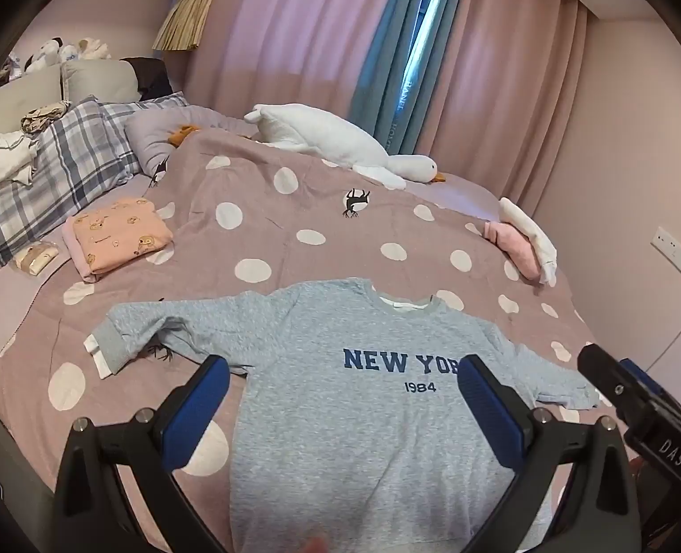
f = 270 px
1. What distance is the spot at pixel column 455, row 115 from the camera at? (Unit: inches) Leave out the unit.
47
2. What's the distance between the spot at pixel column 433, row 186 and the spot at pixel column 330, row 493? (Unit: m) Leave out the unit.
1.21
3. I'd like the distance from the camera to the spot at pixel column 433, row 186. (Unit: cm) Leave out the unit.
115
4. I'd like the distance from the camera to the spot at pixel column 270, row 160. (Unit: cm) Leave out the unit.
65
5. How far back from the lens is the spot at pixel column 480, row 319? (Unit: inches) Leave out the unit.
20
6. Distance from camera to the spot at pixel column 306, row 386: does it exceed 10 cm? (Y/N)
Y
